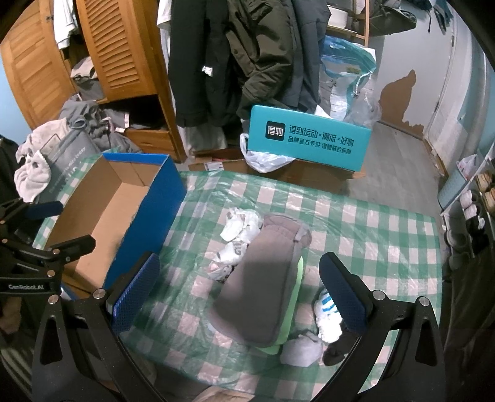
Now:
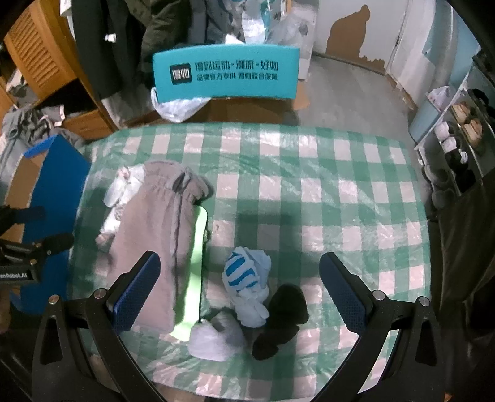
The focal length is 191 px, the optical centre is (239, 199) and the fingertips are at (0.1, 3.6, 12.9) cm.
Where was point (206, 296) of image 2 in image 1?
[294, 320]
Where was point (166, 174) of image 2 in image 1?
[289, 228]
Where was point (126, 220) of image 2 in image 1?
[253, 257]
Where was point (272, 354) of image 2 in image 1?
[339, 361]
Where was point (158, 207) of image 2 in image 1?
[281, 251]
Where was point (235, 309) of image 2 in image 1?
[321, 329]
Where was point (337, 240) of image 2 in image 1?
[383, 287]
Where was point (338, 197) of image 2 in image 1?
[387, 257]
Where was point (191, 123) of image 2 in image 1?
[292, 184]
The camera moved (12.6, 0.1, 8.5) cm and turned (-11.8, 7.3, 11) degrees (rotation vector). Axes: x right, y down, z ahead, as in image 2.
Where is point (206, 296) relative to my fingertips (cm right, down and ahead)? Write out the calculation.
Same point in image 1: (294, 320)
Lens distortion: too large to triangulate
Depth by eye ~ 21.3 cm
Right of the camera ~ -4.1 cm
Down from the camera ~ 12.0 cm
Offset = (right, down, depth) - fingertips = (-4.1, 12.0, 21.3) - (0.1, 3.6, 12.9) = (-4.2, 8.4, 8.4) cm
Between the fingers? no
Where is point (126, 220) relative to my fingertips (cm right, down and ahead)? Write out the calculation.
Same point in image 1: (253, 257)
Lens distortion: too large to triangulate
Depth by eye ~ 20.2 cm
Right of the camera ~ -13.7 cm
Down from the camera ~ 2.4 cm
Offset = (right, down, depth) - fingertips = (-13.7, 2.4, 20.2) - (0.1, 3.6, 12.9) = (-13.8, -1.2, 7.3) cm
Between the fingers? no
